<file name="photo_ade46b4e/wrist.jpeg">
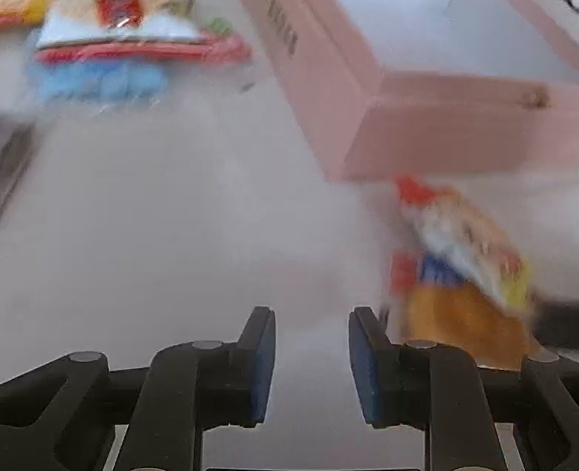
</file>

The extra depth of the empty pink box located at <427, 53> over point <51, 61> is 151 millimetres.
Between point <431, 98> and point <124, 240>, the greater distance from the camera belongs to point <431, 98>.
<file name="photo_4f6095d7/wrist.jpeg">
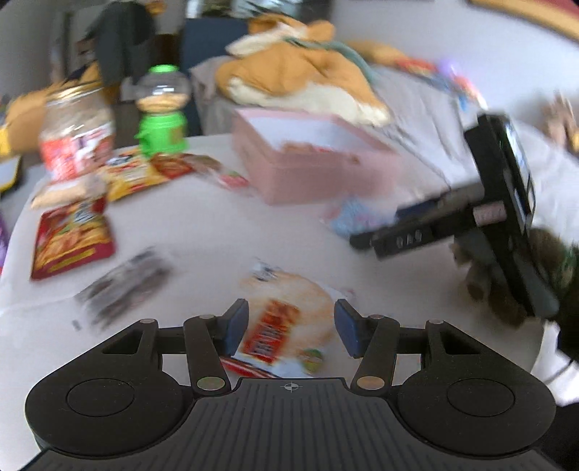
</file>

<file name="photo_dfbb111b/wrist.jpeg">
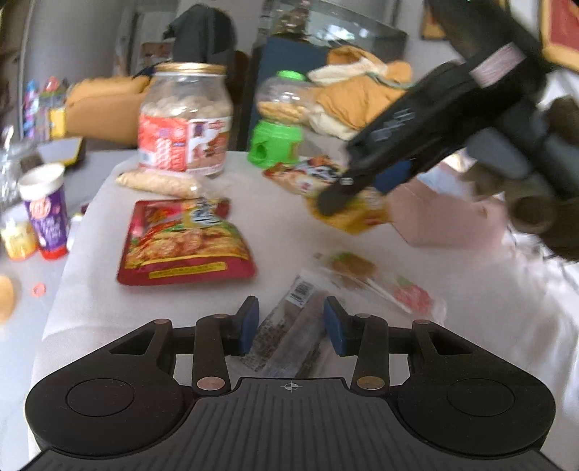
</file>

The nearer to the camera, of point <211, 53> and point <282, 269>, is point <282, 269>.
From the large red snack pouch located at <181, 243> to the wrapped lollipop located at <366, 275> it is 149 millimetres.
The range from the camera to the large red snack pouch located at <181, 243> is 190 millimetres.
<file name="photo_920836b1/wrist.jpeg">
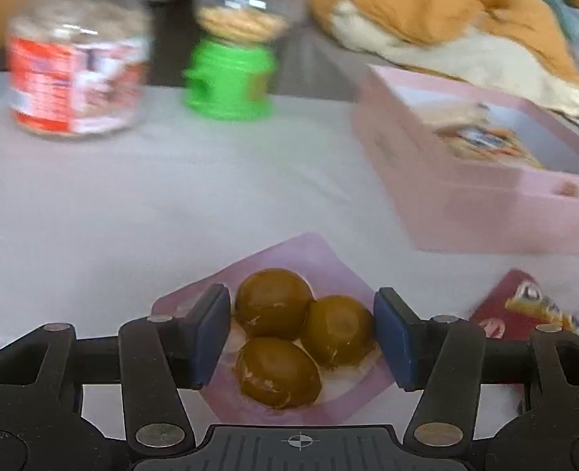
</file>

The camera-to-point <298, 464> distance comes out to 59 millimetres.
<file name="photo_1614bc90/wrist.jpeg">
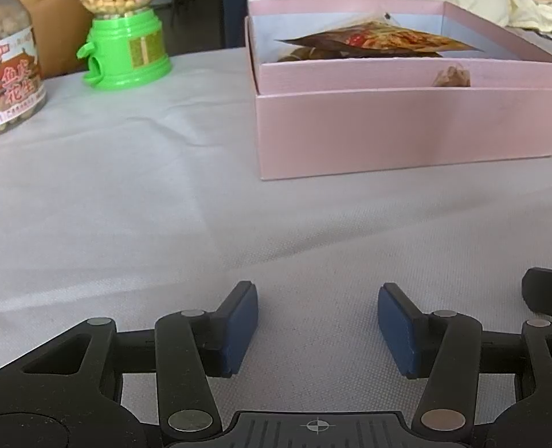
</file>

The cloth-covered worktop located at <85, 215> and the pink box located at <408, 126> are 184 millimetres apart.
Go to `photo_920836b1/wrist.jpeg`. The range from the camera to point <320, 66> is 1153 millimetres.
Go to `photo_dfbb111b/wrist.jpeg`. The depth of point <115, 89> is 1005 millimetres.
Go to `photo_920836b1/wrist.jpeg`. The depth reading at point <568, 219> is 309 millimetres.
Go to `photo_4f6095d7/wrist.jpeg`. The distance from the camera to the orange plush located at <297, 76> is 937 millimetres.
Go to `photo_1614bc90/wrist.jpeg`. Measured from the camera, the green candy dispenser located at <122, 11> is 342 millimetres away.
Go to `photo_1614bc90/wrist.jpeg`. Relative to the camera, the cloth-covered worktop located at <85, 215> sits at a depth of 220 millimetres.
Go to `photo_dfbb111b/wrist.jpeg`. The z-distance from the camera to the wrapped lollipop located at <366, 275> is 220 millimetres.
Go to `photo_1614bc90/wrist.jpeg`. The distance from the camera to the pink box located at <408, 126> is 224 millimetres.
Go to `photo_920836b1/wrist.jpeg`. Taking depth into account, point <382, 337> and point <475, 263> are 197 millimetres apart.
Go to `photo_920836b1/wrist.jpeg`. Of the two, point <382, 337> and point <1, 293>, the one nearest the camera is point <382, 337>.
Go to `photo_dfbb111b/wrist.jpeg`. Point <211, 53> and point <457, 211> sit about 1306 millimetres from each other.
